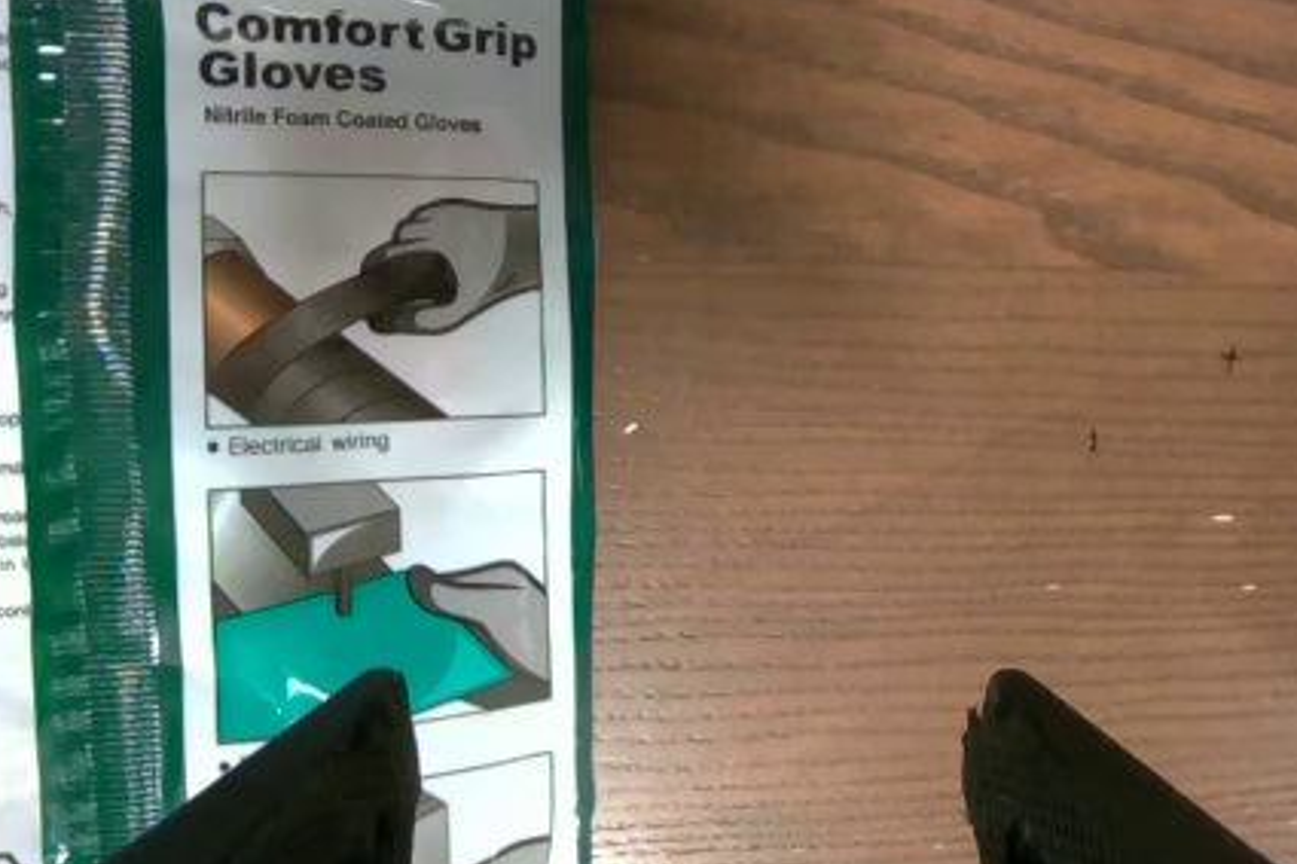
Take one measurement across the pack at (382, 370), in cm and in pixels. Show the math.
Actual size ≈ 8.3 cm
Edge pixels: (21, 376), (588, 367)
Apparent size = sqrt((588 - 21)^2 + (376 - 367)^2) = 567 px
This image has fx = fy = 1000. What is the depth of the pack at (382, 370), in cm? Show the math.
Distance from the camera = focal length * actual size / apparent size = 1000 * 8.3 / 567 = 14.6 cm
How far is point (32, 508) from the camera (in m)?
0.14
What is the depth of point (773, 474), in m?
0.19
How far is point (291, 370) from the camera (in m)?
0.15
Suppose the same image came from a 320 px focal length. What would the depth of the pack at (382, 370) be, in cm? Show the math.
Distance from the camera = focal length * actual size / apparent size = 320 * 8.3 / 567 = 4.7 cm
